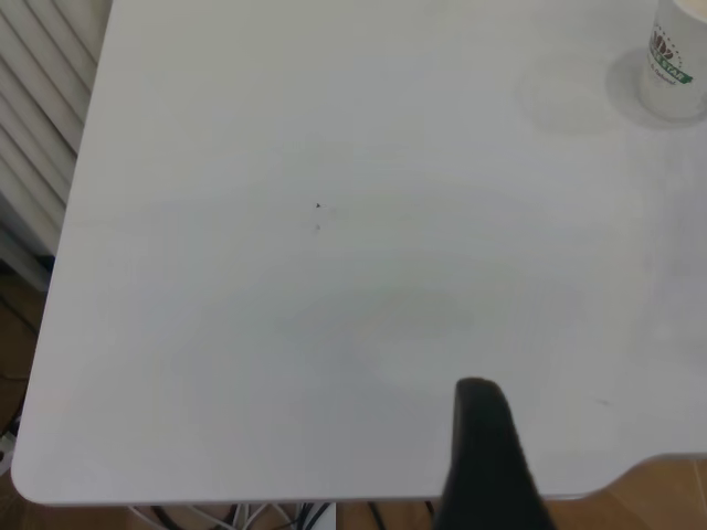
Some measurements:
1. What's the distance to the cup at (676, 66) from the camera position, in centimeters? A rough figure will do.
52 centimeters
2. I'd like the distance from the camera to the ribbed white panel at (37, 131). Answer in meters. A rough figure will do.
0.85 meters
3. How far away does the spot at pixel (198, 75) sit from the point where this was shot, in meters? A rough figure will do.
0.62 meters
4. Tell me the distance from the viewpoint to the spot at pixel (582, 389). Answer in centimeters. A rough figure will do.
47 centimeters
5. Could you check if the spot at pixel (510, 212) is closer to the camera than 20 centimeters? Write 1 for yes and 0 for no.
0
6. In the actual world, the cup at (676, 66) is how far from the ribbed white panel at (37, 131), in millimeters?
724 millimeters
